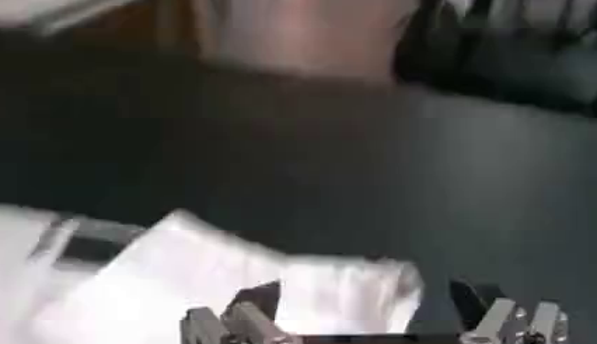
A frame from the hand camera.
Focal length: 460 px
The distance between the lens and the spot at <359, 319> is 30.2 centimeters.
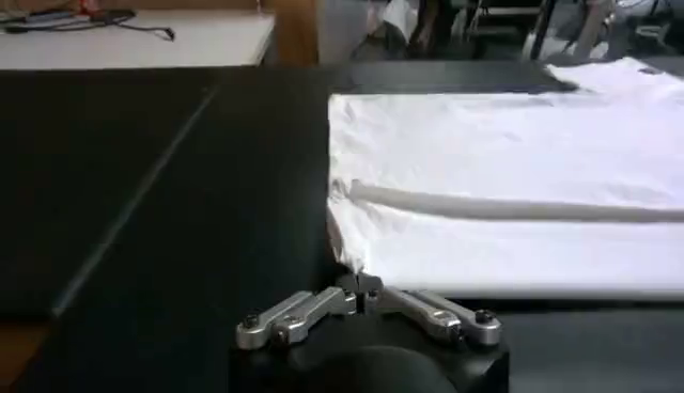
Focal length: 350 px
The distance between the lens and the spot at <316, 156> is 39.8 centimeters.
